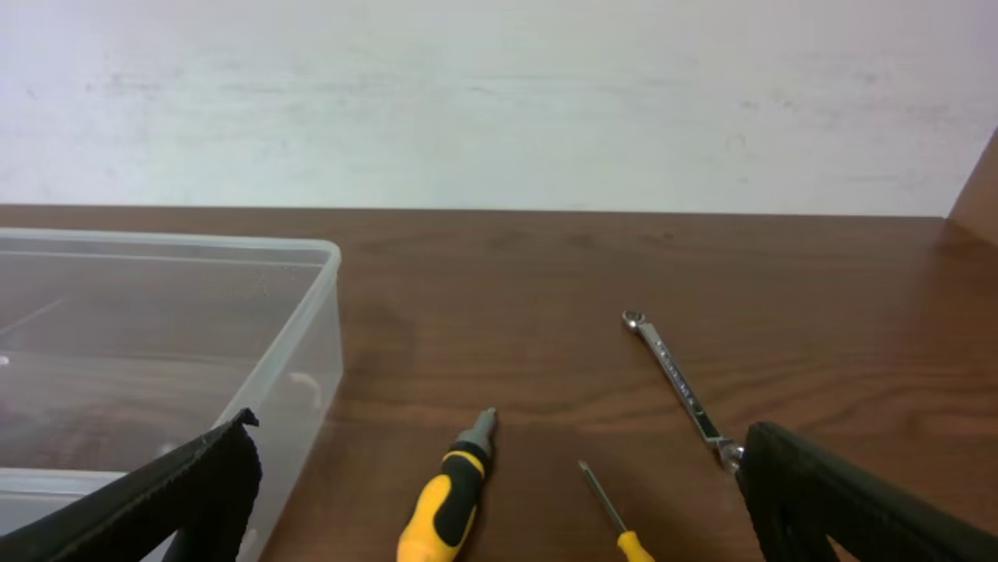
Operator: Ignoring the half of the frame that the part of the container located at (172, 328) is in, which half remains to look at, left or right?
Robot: right
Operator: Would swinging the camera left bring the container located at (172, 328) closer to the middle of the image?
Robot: yes
